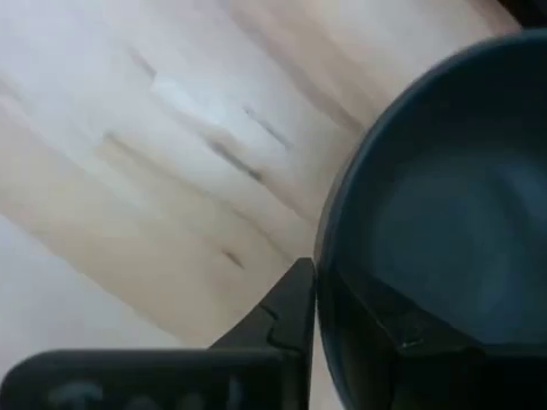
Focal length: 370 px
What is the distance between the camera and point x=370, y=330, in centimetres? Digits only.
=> 7.3
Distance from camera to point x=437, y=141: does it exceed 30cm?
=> no
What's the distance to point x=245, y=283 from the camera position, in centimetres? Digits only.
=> 17.1
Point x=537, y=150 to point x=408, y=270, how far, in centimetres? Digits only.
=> 6.5
